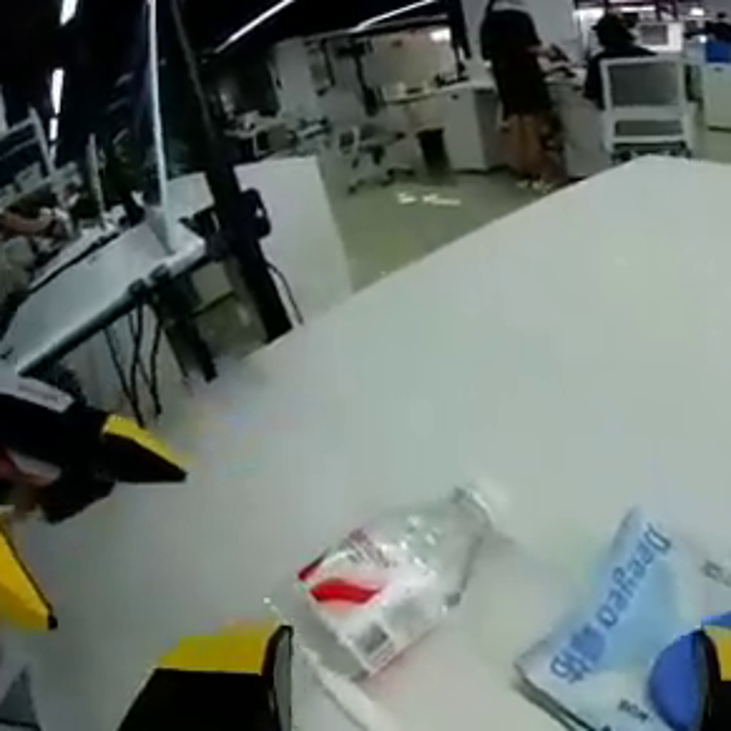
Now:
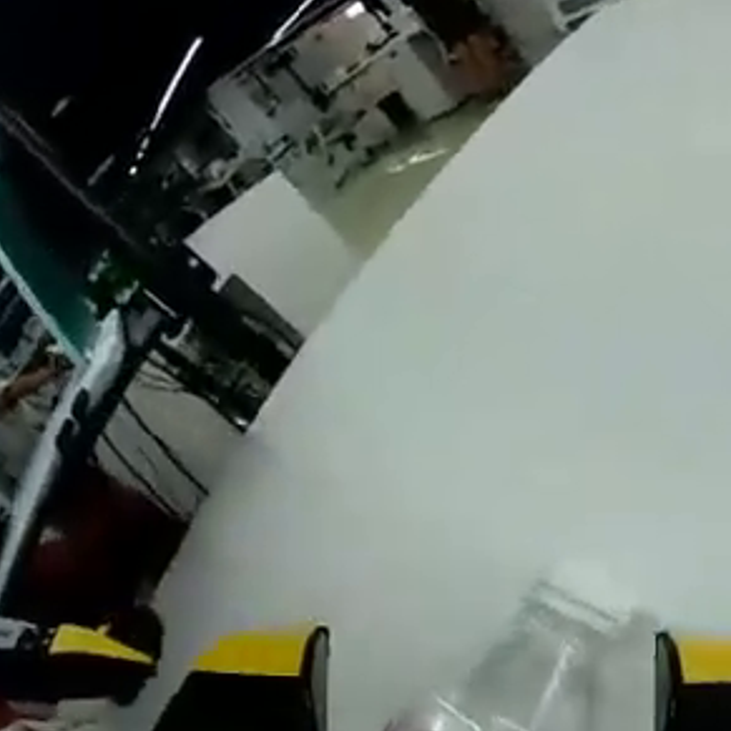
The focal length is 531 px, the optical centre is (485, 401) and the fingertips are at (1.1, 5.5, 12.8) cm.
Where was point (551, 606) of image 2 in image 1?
[473, 496]
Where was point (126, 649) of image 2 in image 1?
[167, 452]
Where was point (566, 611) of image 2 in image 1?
[480, 501]
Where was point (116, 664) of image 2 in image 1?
[156, 461]
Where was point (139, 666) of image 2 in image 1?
[173, 470]
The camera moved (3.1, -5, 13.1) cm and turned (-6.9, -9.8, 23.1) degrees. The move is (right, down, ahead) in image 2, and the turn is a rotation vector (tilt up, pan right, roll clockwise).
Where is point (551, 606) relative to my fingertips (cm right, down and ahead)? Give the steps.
Match in image 1: (473, 496)
Lens distortion: small
With the camera's turn undone = (473, 496) rotated by (6.9, 9.8, -23.1) degrees = (587, 413)
Shift in y = 413 - 606 = -193 px
Pixels from centre = 413 - 401 = 12 px
Depth = (focal length * move down - pixels from centre * move ahead) / shift = (531 * (-5) - 12 * 13.1) / (-193) = (-2655 - 157.2) / (-193) = -2812.2 / (-193) = 14.6 cm
Right of the camera ~ 1.9 cm
Down from the camera ~ 6.0 cm
Offset = (right, down, depth) - fingertips = (1.9, 6.0, 14.6) - (1.1, 5.5, 12.8) = (0.8, 0.5, 1.8) cm
Between the fingers? no
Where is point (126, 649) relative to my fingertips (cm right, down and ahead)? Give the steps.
Match in image 1: (167, 452)
Lens distortion: too large to triangulate
Depth ~ 15.6 cm
Right of the camera ~ -14.1 cm
Down from the camera ~ 9.7 cm
Offset = (right, down, depth) - fingertips = (-14.1, 9.7, 15.6) - (1.1, 5.5, 12.8) = (-15.2, 4.2, 2.8) cm
Between the fingers? no
